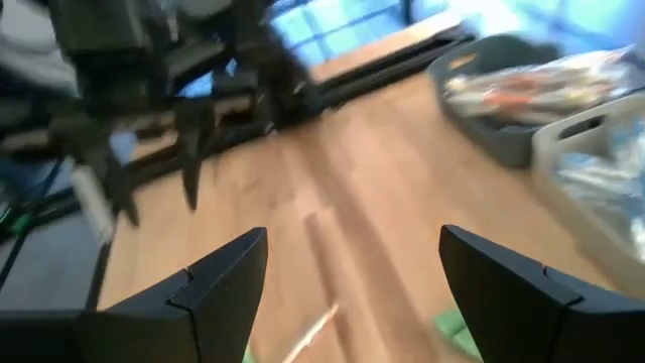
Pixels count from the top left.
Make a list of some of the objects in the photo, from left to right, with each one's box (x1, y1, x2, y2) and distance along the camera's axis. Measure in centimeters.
white stick: [282, 302, 339, 363]; 35.3 cm
dark gray bin: [427, 34, 560, 168]; 39.4 cm
green cloth: [434, 309, 483, 362]; 31.4 cm
clear plastic package: [444, 47, 631, 125]; 39.0 cm
beige plastic bin: [531, 95, 645, 298]; 36.8 cm
clear plastic package: [555, 120, 645, 261]; 32.9 cm

